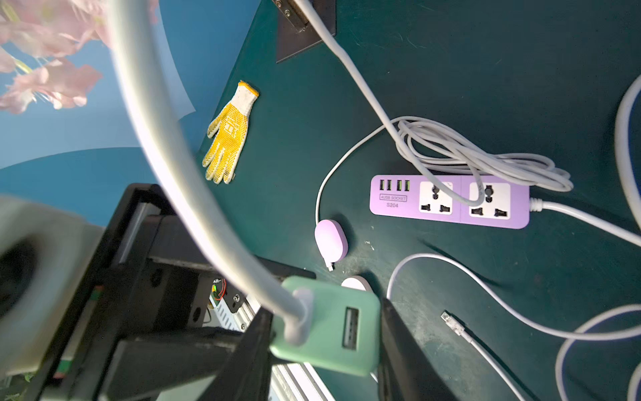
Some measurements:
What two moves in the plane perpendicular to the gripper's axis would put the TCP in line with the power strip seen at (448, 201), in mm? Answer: right 140 mm, down 36 mm
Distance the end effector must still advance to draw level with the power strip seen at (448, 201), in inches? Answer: 6.1 in
